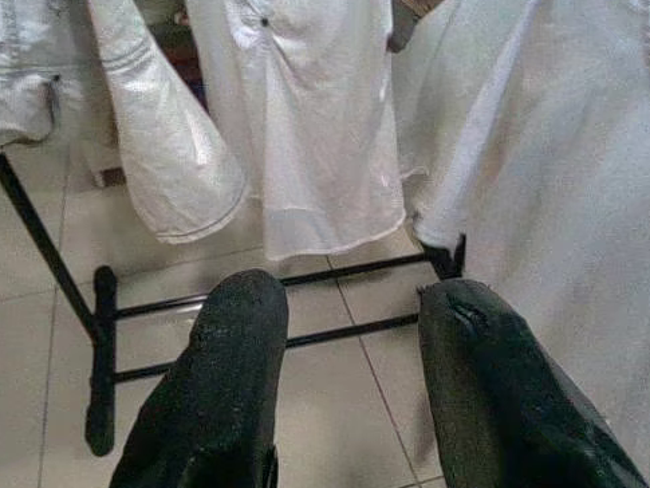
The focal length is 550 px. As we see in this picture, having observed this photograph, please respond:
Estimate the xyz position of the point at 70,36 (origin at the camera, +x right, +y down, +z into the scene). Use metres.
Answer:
(-0.213, -0.173, 0.454)

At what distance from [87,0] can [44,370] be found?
0.653 m

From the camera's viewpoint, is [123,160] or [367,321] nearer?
[123,160]

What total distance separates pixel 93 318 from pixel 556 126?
0.750 meters

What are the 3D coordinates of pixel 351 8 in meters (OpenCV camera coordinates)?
(0.025, -0.227, 0.535)

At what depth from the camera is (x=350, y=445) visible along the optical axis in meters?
0.800

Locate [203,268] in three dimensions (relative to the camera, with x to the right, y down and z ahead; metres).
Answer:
(-0.225, 0.047, 1.001)

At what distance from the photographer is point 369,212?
2.362 feet

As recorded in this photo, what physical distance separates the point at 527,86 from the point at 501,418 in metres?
0.432

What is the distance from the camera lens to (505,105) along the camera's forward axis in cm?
47.2

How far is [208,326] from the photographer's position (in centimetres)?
7.6

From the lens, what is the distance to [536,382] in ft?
0.217

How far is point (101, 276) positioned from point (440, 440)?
989mm

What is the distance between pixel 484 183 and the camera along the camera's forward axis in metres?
0.523

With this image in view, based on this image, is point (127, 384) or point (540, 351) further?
point (127, 384)

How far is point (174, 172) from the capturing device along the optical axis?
0.533 meters

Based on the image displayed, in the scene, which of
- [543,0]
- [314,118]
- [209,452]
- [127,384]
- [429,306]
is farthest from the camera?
[127,384]

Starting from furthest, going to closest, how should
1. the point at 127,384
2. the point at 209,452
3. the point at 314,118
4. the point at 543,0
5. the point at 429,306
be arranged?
the point at 127,384, the point at 314,118, the point at 543,0, the point at 429,306, the point at 209,452

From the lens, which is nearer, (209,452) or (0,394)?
(209,452)

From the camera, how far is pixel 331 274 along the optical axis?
98.9 cm

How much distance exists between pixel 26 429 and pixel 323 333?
48.3 centimetres

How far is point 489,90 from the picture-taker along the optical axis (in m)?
0.474

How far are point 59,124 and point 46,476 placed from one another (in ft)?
1.756
